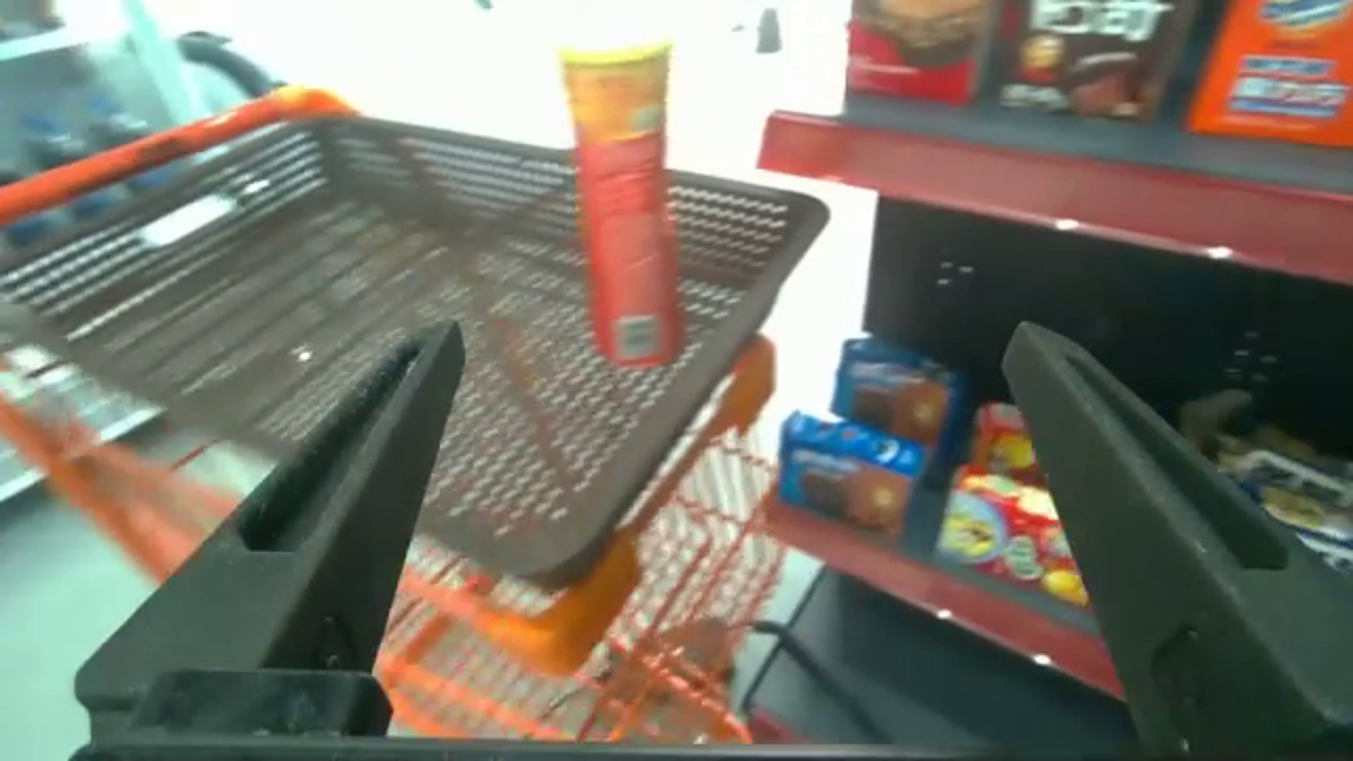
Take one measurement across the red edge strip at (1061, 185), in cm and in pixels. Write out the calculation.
Physical span ≈ 4.3 cm
Opposite edges: (1054, 226), (1067, 157)
Apparent span = √((1067 - 1054)² + (226 - 157)²) = 70 px
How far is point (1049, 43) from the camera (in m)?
0.437
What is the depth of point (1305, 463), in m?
0.557
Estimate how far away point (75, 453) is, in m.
0.505
